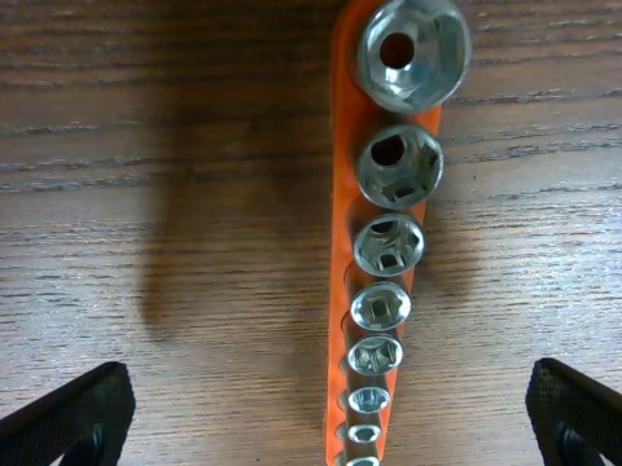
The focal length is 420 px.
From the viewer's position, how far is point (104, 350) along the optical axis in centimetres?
10.8

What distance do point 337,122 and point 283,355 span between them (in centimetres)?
6.6

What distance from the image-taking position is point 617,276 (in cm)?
10.3

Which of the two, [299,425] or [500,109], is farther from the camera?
[299,425]

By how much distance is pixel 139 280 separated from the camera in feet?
0.322

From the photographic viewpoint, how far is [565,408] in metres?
0.078

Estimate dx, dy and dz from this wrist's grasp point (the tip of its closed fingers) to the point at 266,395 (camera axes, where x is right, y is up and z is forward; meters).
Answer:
(-0.017, -0.012, 0.023)

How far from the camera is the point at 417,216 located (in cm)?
7.8

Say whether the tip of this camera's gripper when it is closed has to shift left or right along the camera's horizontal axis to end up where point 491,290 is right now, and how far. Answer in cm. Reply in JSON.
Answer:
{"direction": "right", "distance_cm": 4.1}

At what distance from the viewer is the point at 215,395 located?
0.386ft

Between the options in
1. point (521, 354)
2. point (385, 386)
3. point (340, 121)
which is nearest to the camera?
point (340, 121)

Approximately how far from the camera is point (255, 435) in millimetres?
127

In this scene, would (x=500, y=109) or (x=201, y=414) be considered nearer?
(x=500, y=109)

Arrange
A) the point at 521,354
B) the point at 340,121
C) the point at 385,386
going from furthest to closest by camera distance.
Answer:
the point at 521,354
the point at 385,386
the point at 340,121

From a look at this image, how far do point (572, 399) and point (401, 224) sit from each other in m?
0.048

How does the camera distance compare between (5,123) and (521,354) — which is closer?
(5,123)

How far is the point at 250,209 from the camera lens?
9.0 cm

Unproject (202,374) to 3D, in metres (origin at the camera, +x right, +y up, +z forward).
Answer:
(-0.029, -0.038, 0.114)

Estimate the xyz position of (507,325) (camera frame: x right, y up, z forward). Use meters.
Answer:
(0.053, -0.025, 0.109)

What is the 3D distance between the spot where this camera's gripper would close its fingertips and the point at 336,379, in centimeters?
0.6

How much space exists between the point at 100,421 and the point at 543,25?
4.48 inches

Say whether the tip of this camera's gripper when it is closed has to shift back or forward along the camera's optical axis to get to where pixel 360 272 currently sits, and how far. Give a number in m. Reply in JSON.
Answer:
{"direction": "back", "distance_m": 0.019}

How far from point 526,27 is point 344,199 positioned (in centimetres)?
4.7

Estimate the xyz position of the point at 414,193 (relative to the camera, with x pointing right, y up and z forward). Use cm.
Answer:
(1.7, 0.6, 6.7)

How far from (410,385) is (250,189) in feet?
0.240

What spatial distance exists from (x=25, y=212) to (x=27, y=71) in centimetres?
2.9

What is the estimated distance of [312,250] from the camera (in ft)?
0.314
